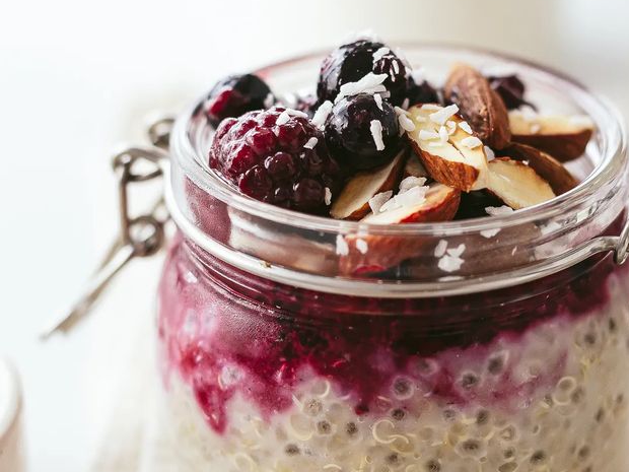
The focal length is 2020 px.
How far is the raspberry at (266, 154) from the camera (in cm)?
32.3
